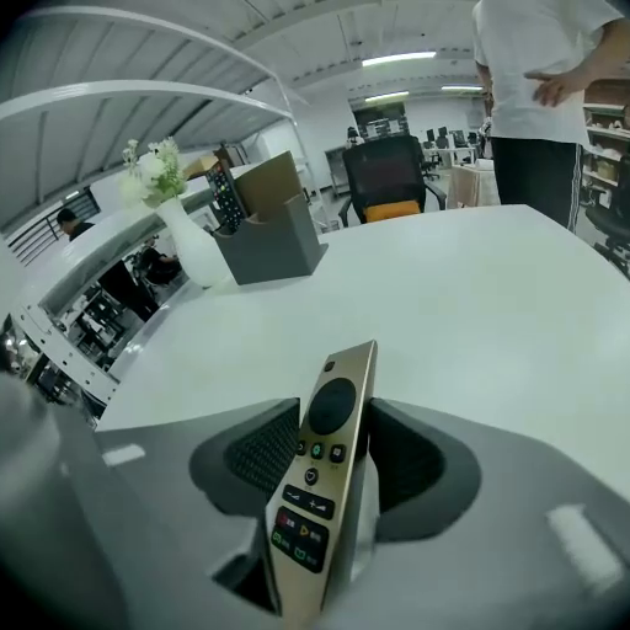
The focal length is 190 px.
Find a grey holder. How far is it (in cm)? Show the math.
Location: (281, 247)
Opposite edges: (260, 219), (287, 277)
Size in the image = √((287 − 260)² + (277 − 219)²) = 64 px
Actual size ≈ 9.2 cm
Depth = focal length × actual size ÷ size in the image = 190 × 9.2 ÷ 64 = 27.3 cm
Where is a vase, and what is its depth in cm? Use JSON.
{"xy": [198, 252], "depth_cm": 32.8}
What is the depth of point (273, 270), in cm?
27.8
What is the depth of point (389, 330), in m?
0.16
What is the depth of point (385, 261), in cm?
23.8
